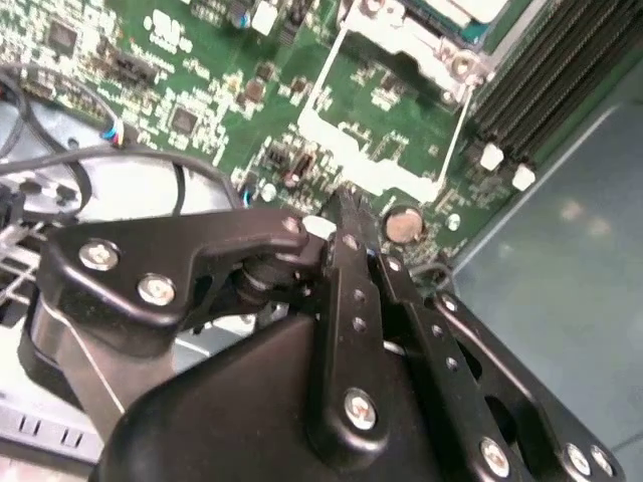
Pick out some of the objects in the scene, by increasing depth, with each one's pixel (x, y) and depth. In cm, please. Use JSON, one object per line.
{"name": "black memory slot", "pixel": [559, 22], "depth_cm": 16.5}
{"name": "black memory slot", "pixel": [577, 52], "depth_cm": 17.2}
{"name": "black cable", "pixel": [76, 83], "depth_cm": 17.9}
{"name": "green motherboard", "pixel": [225, 93], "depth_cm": 18.2}
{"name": "black cable", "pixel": [79, 175], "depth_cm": 19.1}
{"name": "black memory slot", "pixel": [529, 146], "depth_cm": 19.1}
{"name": "black cable", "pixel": [196, 165], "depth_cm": 19.2}
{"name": "black cable", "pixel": [179, 172], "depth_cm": 20.6}
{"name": "black cable", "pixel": [419, 270], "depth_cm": 21.5}

